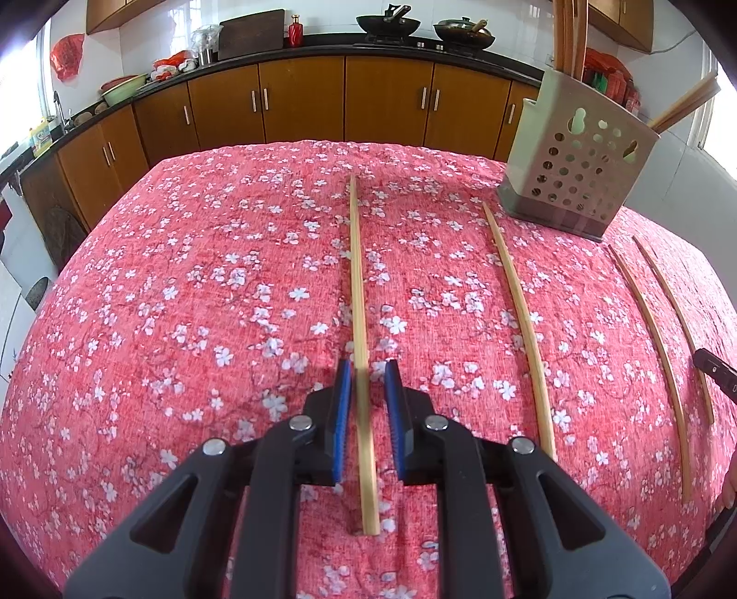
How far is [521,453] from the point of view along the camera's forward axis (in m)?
0.060

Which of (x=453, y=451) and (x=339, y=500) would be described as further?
(x=339, y=500)

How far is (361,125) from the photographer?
1136 mm

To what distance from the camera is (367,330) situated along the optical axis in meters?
0.148

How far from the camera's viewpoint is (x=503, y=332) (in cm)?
15.1

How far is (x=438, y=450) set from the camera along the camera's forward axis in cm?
6.9

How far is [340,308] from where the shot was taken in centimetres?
15.6

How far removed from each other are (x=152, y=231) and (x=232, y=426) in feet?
0.658

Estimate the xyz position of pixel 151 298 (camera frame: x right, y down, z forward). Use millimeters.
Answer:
(-147, -2, 152)

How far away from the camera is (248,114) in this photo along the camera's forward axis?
1040 millimetres

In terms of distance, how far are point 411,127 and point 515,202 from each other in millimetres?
1171

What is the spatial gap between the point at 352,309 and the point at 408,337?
3.4cm

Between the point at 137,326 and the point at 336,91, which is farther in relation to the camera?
the point at 336,91

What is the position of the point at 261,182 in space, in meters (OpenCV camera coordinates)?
(-0.102, -0.115, 0.244)

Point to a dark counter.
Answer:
(322,44)

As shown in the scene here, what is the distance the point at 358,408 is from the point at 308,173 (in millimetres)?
227

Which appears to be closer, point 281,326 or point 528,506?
point 528,506

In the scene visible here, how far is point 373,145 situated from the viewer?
12.11 inches
